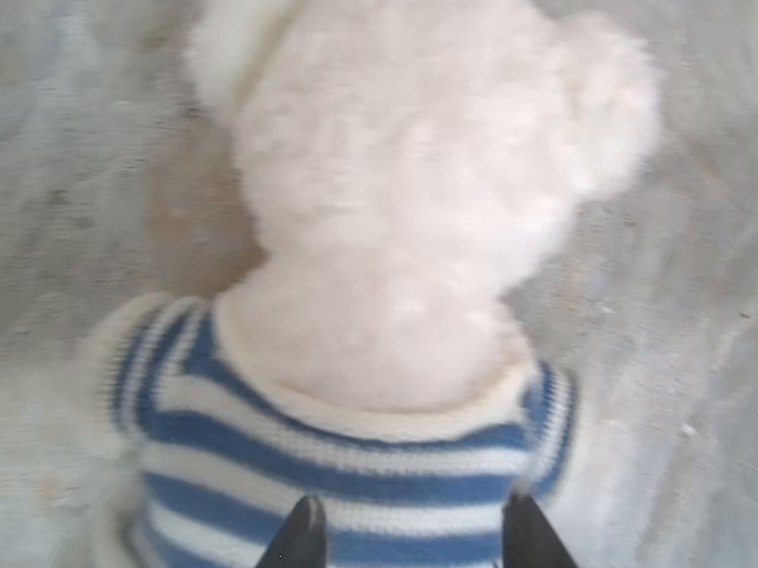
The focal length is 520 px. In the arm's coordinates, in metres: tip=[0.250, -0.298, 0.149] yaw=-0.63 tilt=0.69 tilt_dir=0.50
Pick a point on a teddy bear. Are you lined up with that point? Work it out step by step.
Teddy bear: pixel (431, 119)
Going straight down, the gripper lands at: (356, 462)
Offset right in the image ≈ 0.021 m
Offset up in the image ≈ 0.086 m
Image right, in the arm's axes = (cos(yaw), sin(yaw)) = (cos(-0.63), sin(-0.63)) = (0.808, -0.589)
Image up, in the arm's axes = (-sin(yaw), cos(yaw)) = (0.589, 0.808)
Move = offset right × image right + offset up × image up = 0.021 × (0.808, -0.589) + 0.086 × (0.589, 0.808) = (0.068, 0.057) m
Goal = tip + move = (0.250, -0.298) + (0.068, 0.057) = (0.318, -0.241) m
Distance to move = √(0.068² + 0.057²) = 0.089 m
Lined up (within 0.02 m)? 0.089 ≥ 0.02, so no
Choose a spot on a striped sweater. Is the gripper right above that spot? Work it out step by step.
Striped sweater: pixel (230, 459)
Going straight down, the gripper lands at: (356, 462)
Offset right in the image ≈ -0.029 m
Offset up in the image ≈ 0.000 m
Image right, in the arm's axes = (cos(yaw), sin(yaw)) = (cos(-0.63), sin(-0.63)) = (0.808, -0.589)
Image up, in the arm's axes = (-sin(yaw), cos(yaw)) = (0.589, 0.808)
Move = offset right × image right + offset up × image up = -0.029 × (0.808, -0.589) + 0.000 × (0.589, 0.808) = (-0.023, 0.017) m
Goal = tip + move = (0.250, -0.298) + (-0.023, 0.017) = (0.227, -0.281) m
Distance to move = √((-0.023)² + 0.017²) = 0.029 m
Lined up (within 0.02 m)? 0.029 ≥ 0.02, so no
